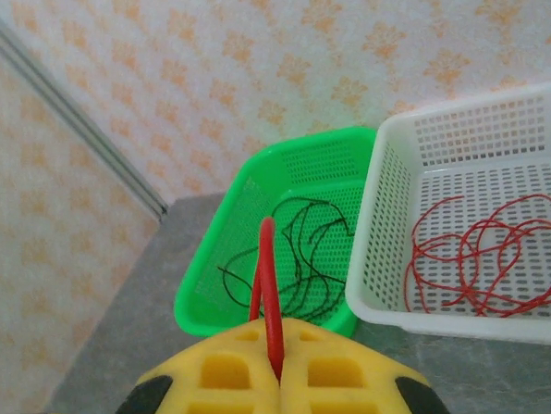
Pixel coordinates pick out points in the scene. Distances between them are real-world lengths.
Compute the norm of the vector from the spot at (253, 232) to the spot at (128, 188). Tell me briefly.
Close to 413 mm.
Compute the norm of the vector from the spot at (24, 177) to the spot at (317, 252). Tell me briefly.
Close to 580 mm.
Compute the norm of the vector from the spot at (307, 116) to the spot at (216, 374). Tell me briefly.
Close to 583 mm.
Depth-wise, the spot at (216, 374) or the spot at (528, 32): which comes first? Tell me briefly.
the spot at (216, 374)
